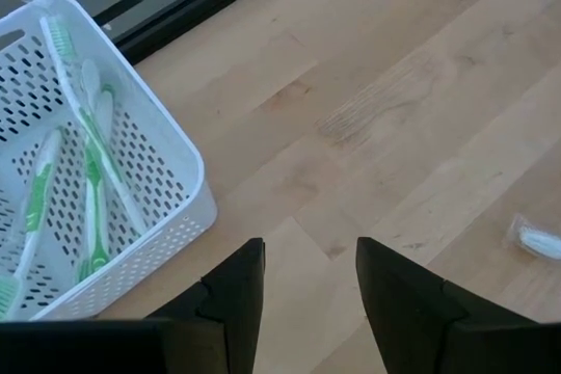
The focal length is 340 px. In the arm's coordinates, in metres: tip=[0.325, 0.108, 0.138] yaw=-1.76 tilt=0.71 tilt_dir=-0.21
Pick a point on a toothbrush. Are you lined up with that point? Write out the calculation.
Toothbrush: pixel (2, 295)
Spot straight below the gripper: (289, 286)
Offset right in the picture ≈ -0.151 m
Offset up in the picture ≈ -0.010 m
Picture right, in the arm's axes = (cos(yaw), sin(yaw)) = (cos(-1.76), sin(-1.76)) = (-0.188, -0.982)
Picture up, in the arm's axes = (-sin(yaw), cos(yaw)) = (0.982, -0.188)
Move = offset right · picture right + offset up · picture up = -0.151 · (-0.188, -0.982) + (-0.010) · (0.982, -0.188) = (0.019, 0.150) m
Target = tip + move = (0.325, 0.108) + (0.019, 0.150) = (0.344, 0.258) m
Length of the move = √(0.019² + 0.150²) = 0.151 m
Lined up (within 0.02 m)? 0.151 ≥ 0.02, so no
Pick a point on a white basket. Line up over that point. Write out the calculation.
White basket: pixel (5, 105)
Spot straight below the gripper: (289, 286)
Offset right in the picture ≈ -0.222 m
Offset up in the picture ≈ 0.136 m
Picture right, in the arm's axes = (cos(yaw), sin(yaw)) = (cos(-1.76), sin(-1.76)) = (-0.188, -0.982)
Picture up, in the arm's axes = (-sin(yaw), cos(yaw)) = (0.982, -0.188)
Move = offset right · picture right + offset up · picture up = -0.222 · (-0.188, -0.982) + 0.136 · (0.982, -0.188) = (0.175, 0.192) m
Target = tip + move = (0.325, 0.108) + (0.175, 0.192) = (0.500, 0.300) m
Length of the move = √(0.175² + 0.192²) = 0.260 m
Lined up already (within 0.02 m)? 0.260 ≥ 0.02, so no
